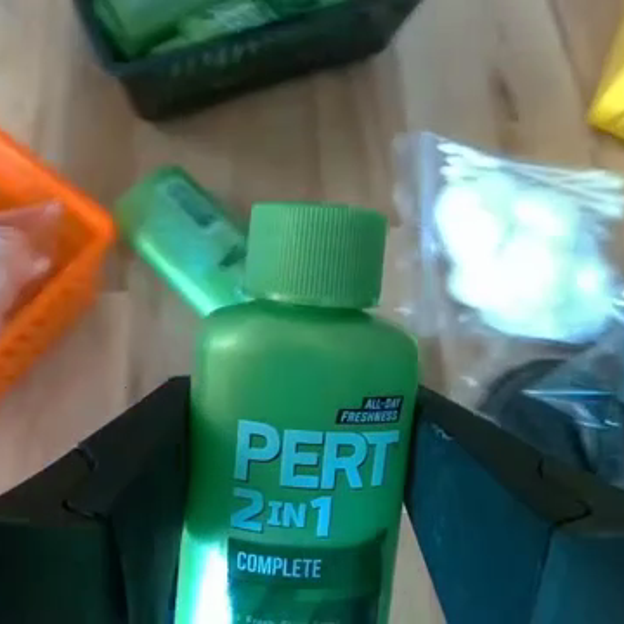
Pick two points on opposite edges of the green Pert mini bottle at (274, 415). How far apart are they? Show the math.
Real size ~ 3.5 cm
Endpoints: (191, 409), (411, 425)
Size in pixels = sqrt((411 - 191)**2 + (425 - 409)**2) = 221 px
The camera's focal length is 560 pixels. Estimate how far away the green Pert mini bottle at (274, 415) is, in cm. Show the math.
Depth = focal length * real size / size in pixels = 560 * 3.5 / 221 = 8.9 cm
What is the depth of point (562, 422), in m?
0.218
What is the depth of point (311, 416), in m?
0.085
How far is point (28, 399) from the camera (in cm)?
22.7
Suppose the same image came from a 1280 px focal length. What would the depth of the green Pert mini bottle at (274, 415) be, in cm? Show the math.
Depth = focal length * real size / size in pixels = 1280 * 3.5 / 221 = 20.3 cm
